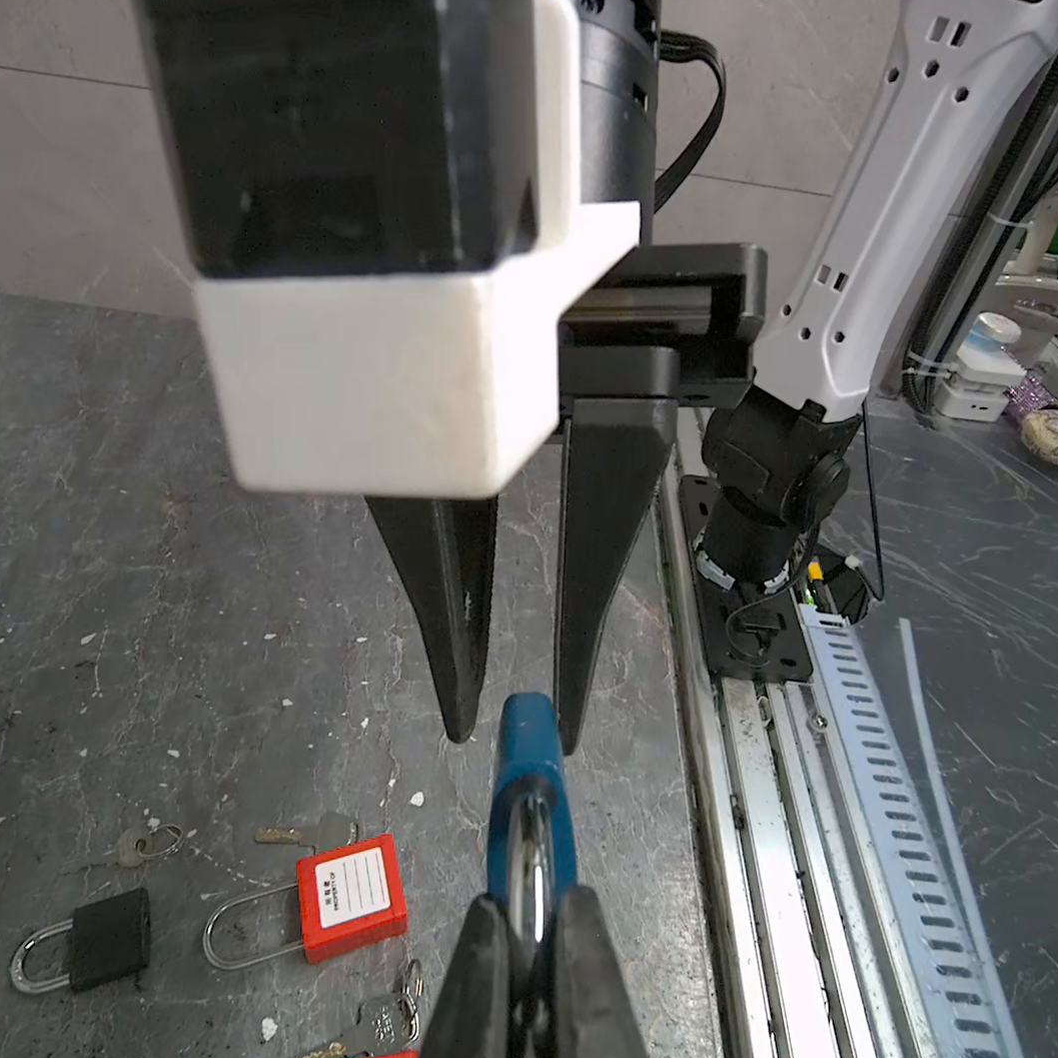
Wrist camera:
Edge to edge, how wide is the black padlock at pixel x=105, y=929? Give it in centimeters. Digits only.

3.1

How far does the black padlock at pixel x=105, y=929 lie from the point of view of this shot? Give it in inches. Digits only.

11.6

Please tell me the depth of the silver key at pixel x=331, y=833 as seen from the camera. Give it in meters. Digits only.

0.343

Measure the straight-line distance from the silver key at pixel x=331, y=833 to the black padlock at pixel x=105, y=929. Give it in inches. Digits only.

3.9

